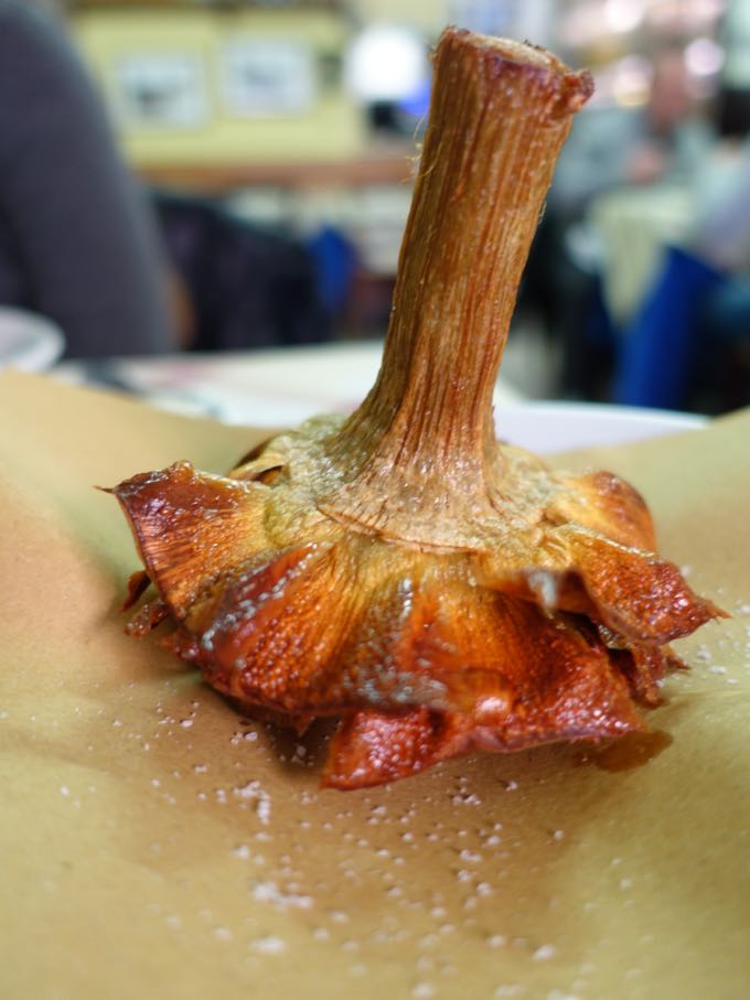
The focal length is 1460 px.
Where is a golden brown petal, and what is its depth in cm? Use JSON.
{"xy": [191, 528], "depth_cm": 23.4}
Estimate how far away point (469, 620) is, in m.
0.226
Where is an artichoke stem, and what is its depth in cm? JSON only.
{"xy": [459, 277], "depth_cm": 23.2}
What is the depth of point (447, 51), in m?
0.223
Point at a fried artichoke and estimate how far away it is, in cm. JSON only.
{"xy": [427, 503], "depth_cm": 24.0}
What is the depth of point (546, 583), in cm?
21.6
